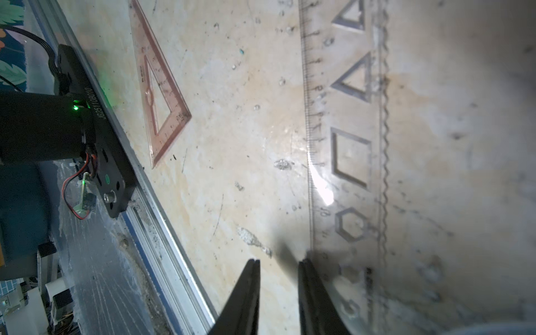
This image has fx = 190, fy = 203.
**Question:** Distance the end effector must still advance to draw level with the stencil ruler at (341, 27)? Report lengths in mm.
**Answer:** 23 mm.

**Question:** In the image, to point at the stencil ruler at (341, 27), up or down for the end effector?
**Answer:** Up.

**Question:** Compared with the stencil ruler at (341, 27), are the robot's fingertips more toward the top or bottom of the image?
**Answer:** Bottom.

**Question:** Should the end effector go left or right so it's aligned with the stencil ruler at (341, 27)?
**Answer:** Right.

